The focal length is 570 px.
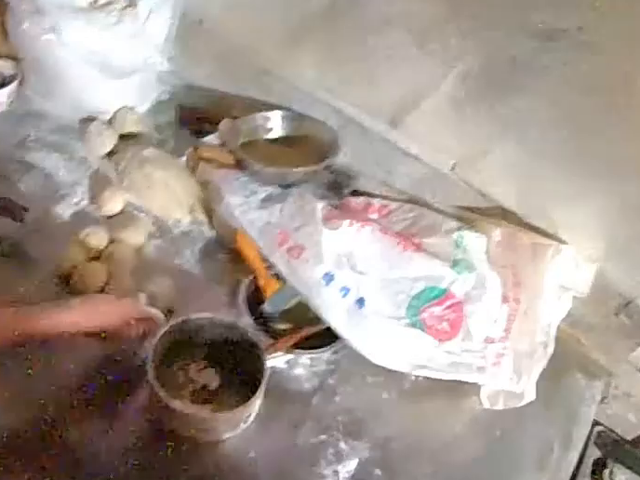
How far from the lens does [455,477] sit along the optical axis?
2.475 ft

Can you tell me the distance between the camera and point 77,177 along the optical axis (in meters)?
0.97

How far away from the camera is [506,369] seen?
768 millimetres

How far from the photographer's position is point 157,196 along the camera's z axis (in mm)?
950

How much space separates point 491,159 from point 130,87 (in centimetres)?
69.5

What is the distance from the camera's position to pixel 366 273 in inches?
33.05

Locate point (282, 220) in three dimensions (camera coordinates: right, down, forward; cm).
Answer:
(-5.6, -3.0, 86.0)

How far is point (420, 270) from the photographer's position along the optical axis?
0.85 meters

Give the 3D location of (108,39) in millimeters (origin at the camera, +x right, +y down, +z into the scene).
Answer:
(-381, -360, 931)

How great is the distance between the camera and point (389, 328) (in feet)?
2.63

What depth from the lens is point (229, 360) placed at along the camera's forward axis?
732 millimetres

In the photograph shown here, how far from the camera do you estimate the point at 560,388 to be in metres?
0.89

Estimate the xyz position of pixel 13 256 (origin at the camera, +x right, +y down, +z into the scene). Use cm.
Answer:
(-45.6, 2.1, 76.4)
